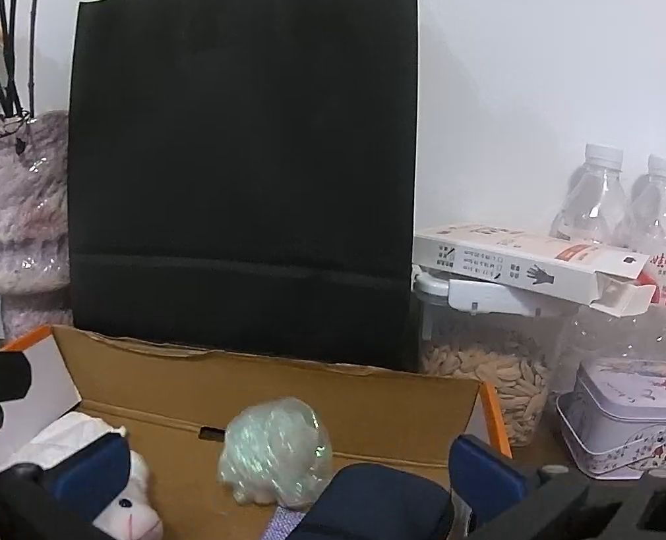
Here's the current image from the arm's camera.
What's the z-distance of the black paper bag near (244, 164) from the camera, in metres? 0.301 m
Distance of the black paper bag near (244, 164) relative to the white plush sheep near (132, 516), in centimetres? 21.4 cm
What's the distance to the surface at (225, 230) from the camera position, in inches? 12.3 in
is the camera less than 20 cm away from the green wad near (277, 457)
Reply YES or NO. NO
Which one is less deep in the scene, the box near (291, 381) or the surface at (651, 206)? the box near (291, 381)
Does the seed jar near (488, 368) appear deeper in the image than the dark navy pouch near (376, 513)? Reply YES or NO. YES
